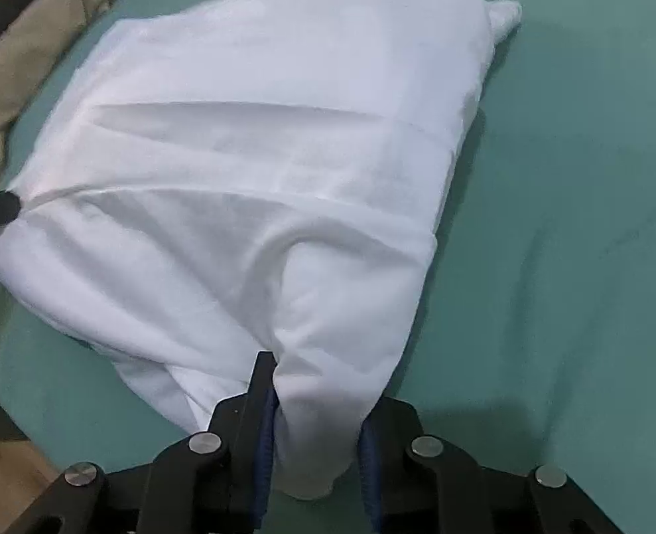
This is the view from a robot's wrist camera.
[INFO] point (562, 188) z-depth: 138 millimeters
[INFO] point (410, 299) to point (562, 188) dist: 84 millimeters
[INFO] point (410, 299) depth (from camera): 109 millimeters
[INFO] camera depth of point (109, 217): 141 millimeters
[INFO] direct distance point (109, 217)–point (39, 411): 114 millimeters
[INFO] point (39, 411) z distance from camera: 161 millimeters
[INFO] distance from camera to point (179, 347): 135 millimeters
